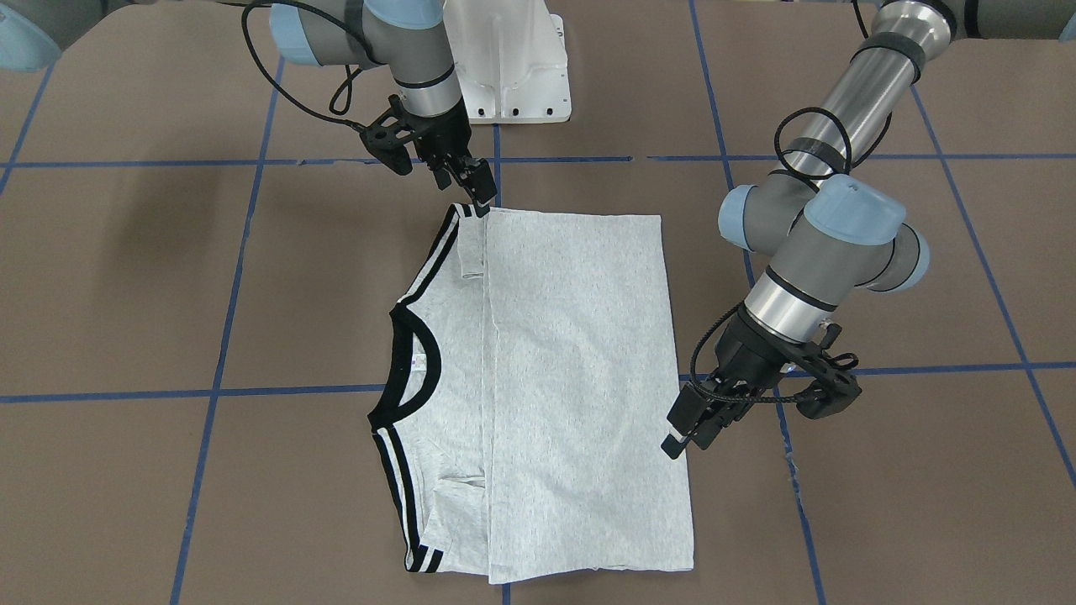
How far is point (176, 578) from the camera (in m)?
0.714
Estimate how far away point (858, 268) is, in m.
0.521
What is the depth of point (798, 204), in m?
0.657
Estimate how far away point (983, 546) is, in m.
0.772
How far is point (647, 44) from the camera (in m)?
1.132
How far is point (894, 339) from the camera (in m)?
0.890
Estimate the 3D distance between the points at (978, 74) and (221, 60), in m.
1.450
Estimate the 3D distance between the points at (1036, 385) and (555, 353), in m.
0.728
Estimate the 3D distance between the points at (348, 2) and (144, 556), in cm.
70.8
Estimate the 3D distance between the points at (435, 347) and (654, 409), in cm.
32.8
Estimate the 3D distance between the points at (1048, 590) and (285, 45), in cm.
115.8
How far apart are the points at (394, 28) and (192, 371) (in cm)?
55.3
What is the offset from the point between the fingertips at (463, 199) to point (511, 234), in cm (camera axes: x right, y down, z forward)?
6.9, 4.5, 5.2
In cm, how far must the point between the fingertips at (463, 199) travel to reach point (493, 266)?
11.1
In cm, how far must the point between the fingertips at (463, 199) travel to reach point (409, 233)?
12.0
